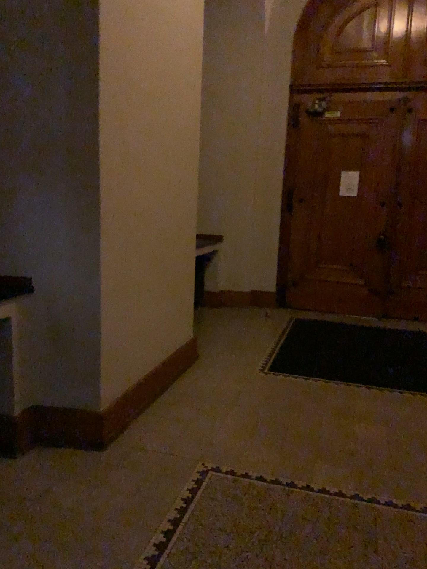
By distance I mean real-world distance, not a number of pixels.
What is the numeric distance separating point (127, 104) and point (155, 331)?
1.52 m

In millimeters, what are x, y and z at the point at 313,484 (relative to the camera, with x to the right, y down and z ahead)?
(504, 1031, 2361)

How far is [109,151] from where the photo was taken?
2.56 m

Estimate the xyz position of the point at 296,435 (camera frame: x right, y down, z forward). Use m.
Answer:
(0.50, 0.95, 2.85)

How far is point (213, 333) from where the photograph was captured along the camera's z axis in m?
4.90

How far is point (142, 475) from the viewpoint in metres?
2.39

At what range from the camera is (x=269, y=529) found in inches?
80.7

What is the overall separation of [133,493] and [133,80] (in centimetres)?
220

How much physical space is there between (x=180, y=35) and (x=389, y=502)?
321 centimetres

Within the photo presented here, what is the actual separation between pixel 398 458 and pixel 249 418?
36.0 inches

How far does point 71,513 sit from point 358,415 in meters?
1.92

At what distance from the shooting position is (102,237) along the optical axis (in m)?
2.58

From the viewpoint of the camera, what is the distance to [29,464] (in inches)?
96.4

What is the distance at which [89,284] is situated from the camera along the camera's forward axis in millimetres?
2561

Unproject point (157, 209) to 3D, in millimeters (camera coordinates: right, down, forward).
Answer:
(-372, -471, 3213)

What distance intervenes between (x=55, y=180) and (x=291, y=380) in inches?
92.1

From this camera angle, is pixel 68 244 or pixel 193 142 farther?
pixel 193 142

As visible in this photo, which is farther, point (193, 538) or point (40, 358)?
point (40, 358)

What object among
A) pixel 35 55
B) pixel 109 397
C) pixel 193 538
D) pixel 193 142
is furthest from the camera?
pixel 193 142

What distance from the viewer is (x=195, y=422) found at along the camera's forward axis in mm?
2986

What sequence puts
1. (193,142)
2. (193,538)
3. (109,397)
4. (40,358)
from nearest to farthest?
(193,538), (40,358), (109,397), (193,142)

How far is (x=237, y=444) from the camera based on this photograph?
272cm

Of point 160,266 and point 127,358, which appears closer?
point 127,358
